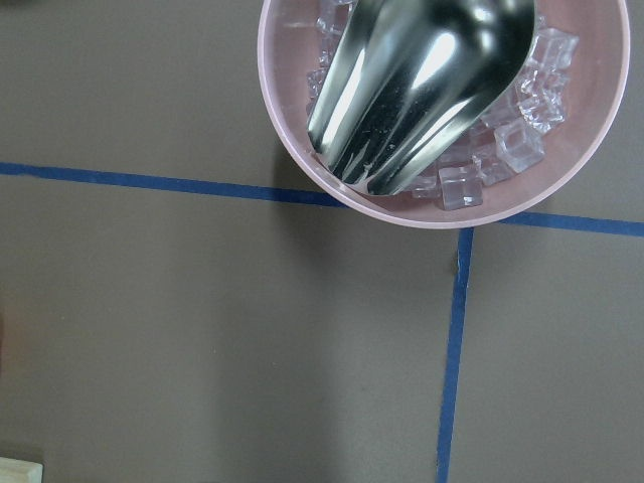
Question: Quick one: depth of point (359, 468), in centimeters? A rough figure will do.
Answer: I'd say 35 centimeters.

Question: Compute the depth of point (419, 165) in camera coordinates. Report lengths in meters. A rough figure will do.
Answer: The camera is 0.28 meters from point (419, 165).

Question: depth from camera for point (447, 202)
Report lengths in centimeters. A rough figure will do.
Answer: 30 centimeters, roughly.

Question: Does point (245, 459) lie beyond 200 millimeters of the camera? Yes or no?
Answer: yes

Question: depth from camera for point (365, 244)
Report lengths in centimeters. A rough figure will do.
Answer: Around 35 centimeters.

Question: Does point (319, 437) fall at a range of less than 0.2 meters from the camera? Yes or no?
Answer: no

